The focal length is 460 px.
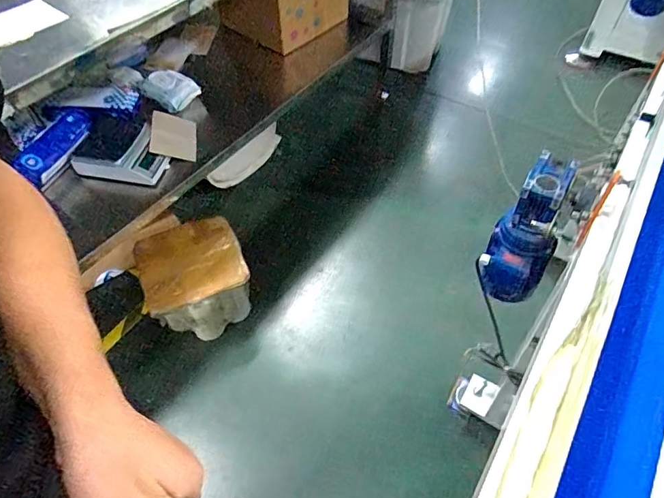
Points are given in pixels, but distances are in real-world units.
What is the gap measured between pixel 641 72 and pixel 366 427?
1.574 metres

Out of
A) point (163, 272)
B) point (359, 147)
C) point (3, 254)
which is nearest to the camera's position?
point (3, 254)

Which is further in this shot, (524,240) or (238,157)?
(238,157)

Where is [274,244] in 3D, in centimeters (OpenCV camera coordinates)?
(-21.7, -1.8, 174.0)

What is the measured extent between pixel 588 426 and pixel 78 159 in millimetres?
1306

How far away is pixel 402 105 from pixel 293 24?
2.306 feet

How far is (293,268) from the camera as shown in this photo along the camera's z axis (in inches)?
66.17

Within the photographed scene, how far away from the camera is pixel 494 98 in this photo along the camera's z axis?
216.9cm

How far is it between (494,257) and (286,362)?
2.340 feet

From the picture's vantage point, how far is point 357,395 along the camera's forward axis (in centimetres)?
134.2

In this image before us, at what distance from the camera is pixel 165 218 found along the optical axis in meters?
1.380

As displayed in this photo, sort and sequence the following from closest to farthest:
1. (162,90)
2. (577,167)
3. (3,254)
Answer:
(3,254), (577,167), (162,90)

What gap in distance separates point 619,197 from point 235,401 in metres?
1.136

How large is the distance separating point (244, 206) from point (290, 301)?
43.8cm

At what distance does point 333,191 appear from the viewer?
5.979 feet

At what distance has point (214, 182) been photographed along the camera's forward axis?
1685mm

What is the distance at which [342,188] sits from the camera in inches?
72.08

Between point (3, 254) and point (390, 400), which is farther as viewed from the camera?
point (390, 400)

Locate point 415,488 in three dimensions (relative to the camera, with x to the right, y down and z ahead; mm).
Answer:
(215, 615, 1183)

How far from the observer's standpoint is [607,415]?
58.1 cm

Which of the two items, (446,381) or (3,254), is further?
(446,381)

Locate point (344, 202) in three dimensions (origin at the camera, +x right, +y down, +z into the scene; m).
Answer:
(0.048, -0.181, 1.792)

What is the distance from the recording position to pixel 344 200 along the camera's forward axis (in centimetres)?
181.4
